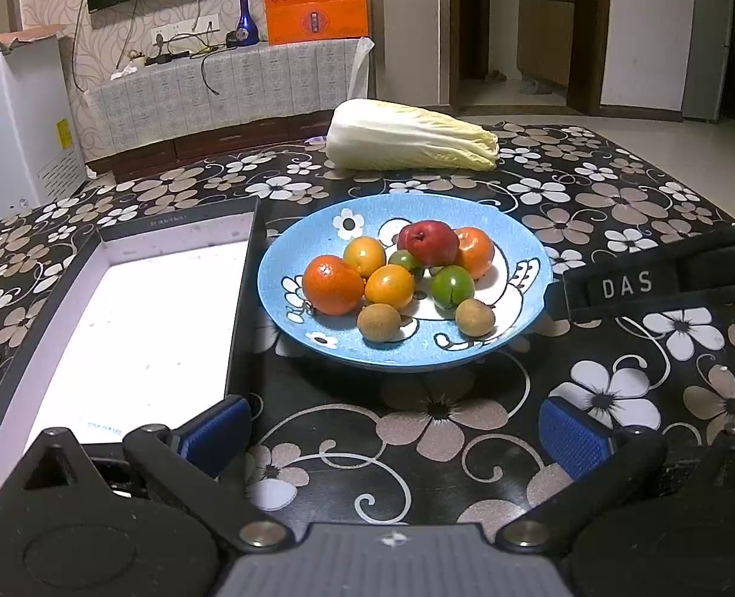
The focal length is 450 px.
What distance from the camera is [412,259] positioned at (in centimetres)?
31.7

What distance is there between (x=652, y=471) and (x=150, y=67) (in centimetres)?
214.1

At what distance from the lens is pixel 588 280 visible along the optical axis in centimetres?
13.9

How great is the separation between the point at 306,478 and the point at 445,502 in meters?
0.072

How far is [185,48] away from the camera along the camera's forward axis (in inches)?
70.72

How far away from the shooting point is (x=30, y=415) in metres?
0.240

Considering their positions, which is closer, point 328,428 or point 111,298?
point 328,428

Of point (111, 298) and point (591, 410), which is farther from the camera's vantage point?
point (111, 298)

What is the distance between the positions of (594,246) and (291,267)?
0.269 meters

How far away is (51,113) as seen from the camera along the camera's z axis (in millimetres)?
1561

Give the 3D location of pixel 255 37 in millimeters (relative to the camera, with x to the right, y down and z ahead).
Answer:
(-525, -1173, 1735)

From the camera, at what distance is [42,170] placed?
1.527m

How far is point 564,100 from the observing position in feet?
8.805

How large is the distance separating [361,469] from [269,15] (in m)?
1.812

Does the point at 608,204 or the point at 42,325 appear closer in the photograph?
the point at 42,325

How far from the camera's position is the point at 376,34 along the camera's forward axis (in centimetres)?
192.6

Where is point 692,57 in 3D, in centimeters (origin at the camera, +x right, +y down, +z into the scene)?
(225.6, -171.7, 217.5)

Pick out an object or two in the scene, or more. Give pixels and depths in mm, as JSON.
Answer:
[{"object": "blue bottle", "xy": [246, 22], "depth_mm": 1675}, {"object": "cloth-covered cabinet", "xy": [230, 82], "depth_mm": 1603}, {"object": "doorway", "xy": [547, 11], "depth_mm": 2556}]
